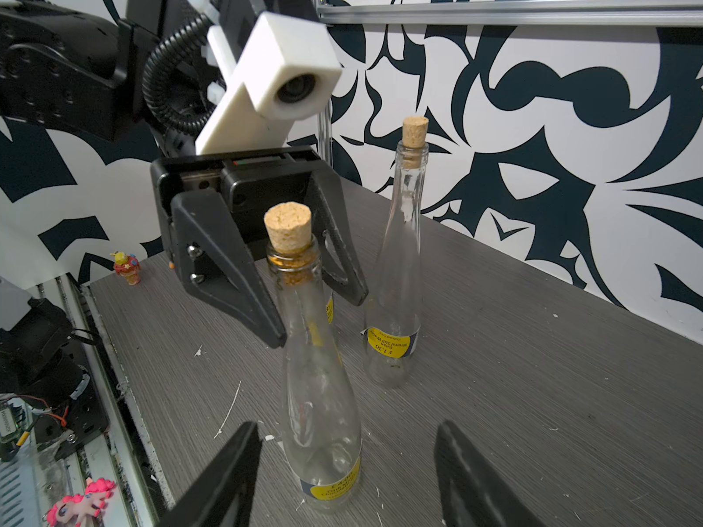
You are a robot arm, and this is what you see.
As seen in the photo, which lies farther from the camera: pixel 449,209 or pixel 663,243? -> Pixel 449,209.
Is pixel 655,210 in excess of 31 centimetres from the lens? Return a boolean. -> True
What's the camera depth reading for pixel 217,508? Give it in centimetres. Round it. Write numbers in words. -> Six centimetres.
What's the 3D distance pixel 663,243 to pixel 217,508? Give it in centimetres. Round it. Write numbers in words. -> Sixty-nine centimetres.
How far off is pixel 63,197 from whoever took this picture? Give it in centimetres. Round it. Write numbers in words. -> Fifty-seven centimetres.
How far is pixel 377,482 from where the picture was taken? Give it in centimetres. Round it. Write numbers in words. -> Thirty-four centimetres.
Give me the range from the camera to pixel 619,171. Give it in centimetres. Round it. Write numbers in words. -> Forty-nine centimetres.
How far is pixel 449,209 located from pixel 63,197? Give it in centimetres. Round it. Write numbers in words. -> Eighty-three centimetres.
